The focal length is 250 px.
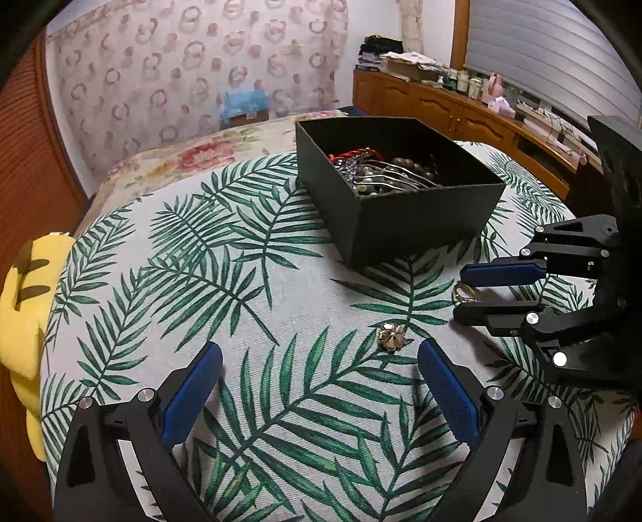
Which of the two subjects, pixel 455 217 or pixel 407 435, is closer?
pixel 407 435

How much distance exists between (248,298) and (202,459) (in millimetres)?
98

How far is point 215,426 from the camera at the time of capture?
0.097 m

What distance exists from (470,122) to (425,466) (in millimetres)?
1529

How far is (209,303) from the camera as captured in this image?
14.1 centimetres

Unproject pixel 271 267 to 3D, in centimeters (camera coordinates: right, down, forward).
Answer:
(-3.2, -0.4, 15.8)

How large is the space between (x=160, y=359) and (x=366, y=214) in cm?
14.1

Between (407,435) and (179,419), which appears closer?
(179,419)

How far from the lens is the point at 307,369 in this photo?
118 mm

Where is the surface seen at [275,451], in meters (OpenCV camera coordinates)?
(-0.021, 0.083, 0.092)

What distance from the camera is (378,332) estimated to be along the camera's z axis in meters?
0.130

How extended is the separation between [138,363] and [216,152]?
104.2 centimetres

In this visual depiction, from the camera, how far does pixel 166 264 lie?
0.160 meters

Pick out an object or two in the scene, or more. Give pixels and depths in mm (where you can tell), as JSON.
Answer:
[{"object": "small flower-shaped earring", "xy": [391, 337], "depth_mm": 126}, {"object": "ring", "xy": [466, 292]}, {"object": "box", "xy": [421, 225], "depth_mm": 140}]

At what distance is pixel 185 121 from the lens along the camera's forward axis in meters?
1.418

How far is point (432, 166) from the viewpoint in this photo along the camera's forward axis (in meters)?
0.205

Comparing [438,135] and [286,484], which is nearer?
[286,484]

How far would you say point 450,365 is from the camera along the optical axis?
0.085 metres
